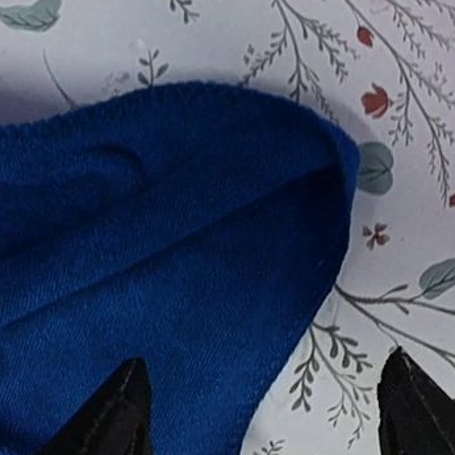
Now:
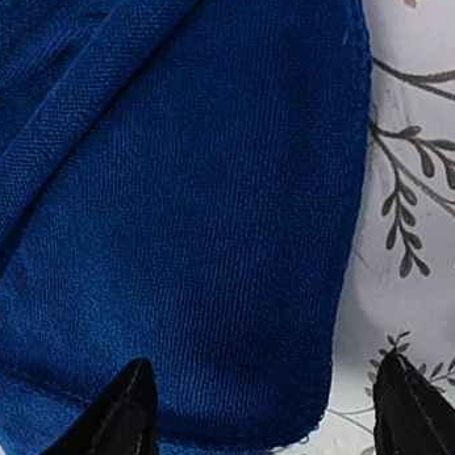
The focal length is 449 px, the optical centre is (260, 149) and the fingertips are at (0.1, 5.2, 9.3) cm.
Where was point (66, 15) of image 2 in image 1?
[96, 139]
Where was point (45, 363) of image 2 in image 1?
[4, 423]
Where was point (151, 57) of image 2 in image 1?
[181, 241]
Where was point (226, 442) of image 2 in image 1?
out of view
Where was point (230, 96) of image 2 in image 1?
[227, 281]
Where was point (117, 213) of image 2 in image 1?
[111, 338]
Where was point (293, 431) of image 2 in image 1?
out of view
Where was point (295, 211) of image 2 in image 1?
[244, 364]
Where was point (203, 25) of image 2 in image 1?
[227, 222]
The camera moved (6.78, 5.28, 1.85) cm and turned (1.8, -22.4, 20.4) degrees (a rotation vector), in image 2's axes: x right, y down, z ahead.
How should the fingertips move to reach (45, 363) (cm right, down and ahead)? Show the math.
In image 1: (4, 423)
Lens distortion: large, but it mostly cancels out here
Without the rotation = (4, 423) rotated by (-1.8, 22.4, -20.4) degrees = (297, 455)
Shift in x = 297 - 45 = 252 px
Pixels from centre = 297 - 260 = 37 px
Depth = (focal length · move right - pixels from centre · move ahead) / shift = (449 · 6.78 - 37 · 1.85) / 252 = (3044.22 - 68.45) / 252 = 2975.77 / 252 = 11.8 cm
Right of the camera ≈ -6.7 cm
Down from the camera ≈ 6.7 cm
From the fingertips = (right, down, depth) - fingertips = (-6.7, 6.7, 11.8) - (0.1, 5.2, 9.3) = (-6.8, 1.5, 2.5) cm
Between the fingers? no
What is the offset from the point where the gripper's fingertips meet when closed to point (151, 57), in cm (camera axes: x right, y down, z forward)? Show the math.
In image 1: (181, 241)
Lens distortion: small
Without the rotation = (181, 241) rotated by (-1.8, 22.4, -20.4) degrees = (397, 249)
Shift in x = 397 - 151 = 246 px
Pixels from centre = 397 - 260 = 137 px
Depth = (focal length · move right - pixels from centre · move ahead) / shift = (449 · 6.78 - 137 · 1.85) / 246 = (3044.22 - 253.45) / 246 = 2790.77 / 246 = 11.3 cm
Right of the camera = (x - centre x) · depth / focal length = (151 - 260) · 11.3 / 449 = -2.7 cm
Down from the camera = (y - centre y) · depth / focal length = (57 - 149) · 11.3 / 449 = -2.3 cm
From the fingertips = (right, down, depth) - fingertips = (-2.7, -2.3, 11.3) - (0.1, 5.2, 9.3) = (-2.8, -7.5, 2.0) cm
Between the fingers? no
